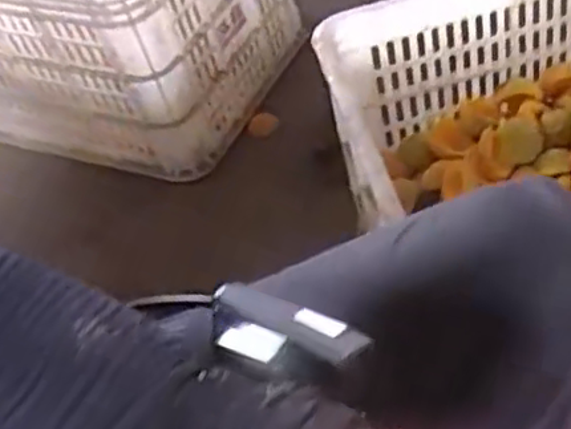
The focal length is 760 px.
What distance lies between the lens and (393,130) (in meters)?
0.852

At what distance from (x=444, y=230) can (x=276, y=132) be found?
0.717 m

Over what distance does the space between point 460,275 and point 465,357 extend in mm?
45

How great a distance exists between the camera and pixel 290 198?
1.106 m

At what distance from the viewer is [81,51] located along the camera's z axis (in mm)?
921

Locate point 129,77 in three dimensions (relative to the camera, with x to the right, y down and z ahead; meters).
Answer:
(-0.179, -0.162, 0.924)

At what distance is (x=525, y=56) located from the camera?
815mm

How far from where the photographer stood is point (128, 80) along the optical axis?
0.932 m

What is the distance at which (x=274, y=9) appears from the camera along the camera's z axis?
3.641 ft

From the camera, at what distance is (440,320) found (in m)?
0.409

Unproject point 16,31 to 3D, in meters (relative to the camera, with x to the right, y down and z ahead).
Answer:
(-0.310, -0.218, 0.940)

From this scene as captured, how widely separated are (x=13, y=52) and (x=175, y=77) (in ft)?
0.665

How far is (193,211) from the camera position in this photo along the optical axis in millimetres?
1183

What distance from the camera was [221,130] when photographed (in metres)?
1.096

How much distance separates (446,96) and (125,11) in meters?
0.361

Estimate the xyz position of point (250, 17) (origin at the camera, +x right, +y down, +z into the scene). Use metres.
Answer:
(-0.049, -0.275, 1.065)

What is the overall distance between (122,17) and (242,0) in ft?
0.768

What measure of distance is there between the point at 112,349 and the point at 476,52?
1.947 feet
